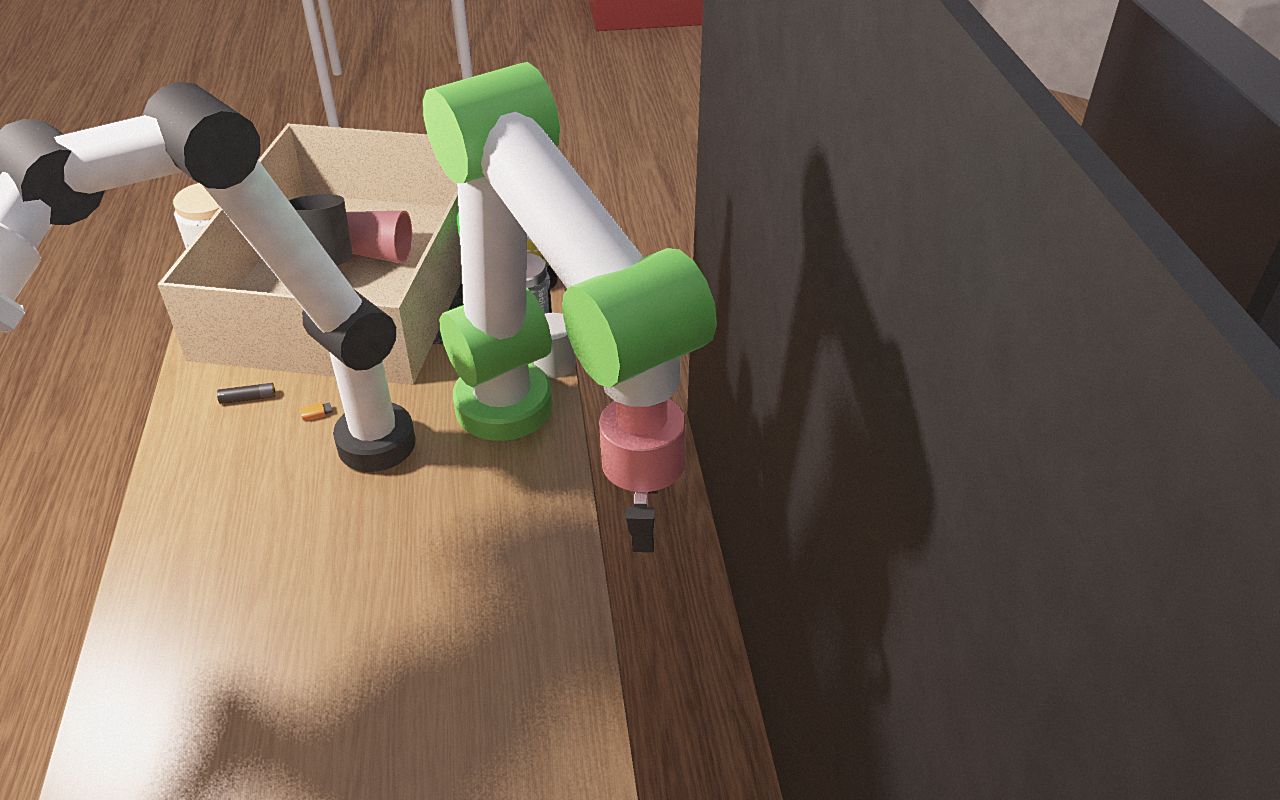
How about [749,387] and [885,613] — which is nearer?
[885,613]

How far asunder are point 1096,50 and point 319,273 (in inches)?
107.47

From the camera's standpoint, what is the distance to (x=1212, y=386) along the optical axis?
498 millimetres

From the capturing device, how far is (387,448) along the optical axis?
1221mm

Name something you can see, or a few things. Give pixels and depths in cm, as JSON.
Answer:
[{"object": "battery", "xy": [246, 393], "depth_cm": 131.6}, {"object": "cup", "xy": [381, 234], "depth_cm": 148.6}]

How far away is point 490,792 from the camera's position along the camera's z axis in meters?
0.95

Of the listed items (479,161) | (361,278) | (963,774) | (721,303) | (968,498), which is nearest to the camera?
(968,498)

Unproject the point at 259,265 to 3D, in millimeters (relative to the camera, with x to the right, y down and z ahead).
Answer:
(-536, -189, 1532)

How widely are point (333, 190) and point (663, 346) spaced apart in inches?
37.66

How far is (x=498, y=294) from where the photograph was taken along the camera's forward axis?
3.750ft

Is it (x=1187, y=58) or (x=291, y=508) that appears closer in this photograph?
(x=291, y=508)

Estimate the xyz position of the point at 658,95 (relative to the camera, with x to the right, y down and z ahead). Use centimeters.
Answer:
(5.4, -89.5, 319.7)

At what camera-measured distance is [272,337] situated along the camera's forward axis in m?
1.33

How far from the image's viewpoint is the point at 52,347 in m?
2.35

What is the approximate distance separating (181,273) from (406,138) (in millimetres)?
393

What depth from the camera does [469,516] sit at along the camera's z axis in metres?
1.19

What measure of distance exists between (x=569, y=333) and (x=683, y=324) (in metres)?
0.10

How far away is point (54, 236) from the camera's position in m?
2.66
